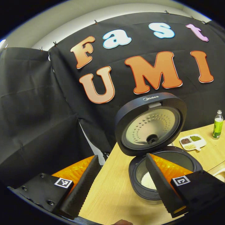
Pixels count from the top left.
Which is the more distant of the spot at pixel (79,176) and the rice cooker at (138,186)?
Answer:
The rice cooker at (138,186) is the more distant one.
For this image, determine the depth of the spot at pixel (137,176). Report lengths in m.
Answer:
Roughly 0.259 m from the viewpoint.
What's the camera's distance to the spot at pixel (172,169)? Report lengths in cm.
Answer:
It's about 8.2 cm away.
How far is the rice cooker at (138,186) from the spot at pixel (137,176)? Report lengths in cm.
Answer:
Just about 5.1 cm.
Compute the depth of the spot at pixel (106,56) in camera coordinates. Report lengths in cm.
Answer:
Somewhere near 67.8 cm.
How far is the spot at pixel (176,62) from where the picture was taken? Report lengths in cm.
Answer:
Approximately 49.7 cm.
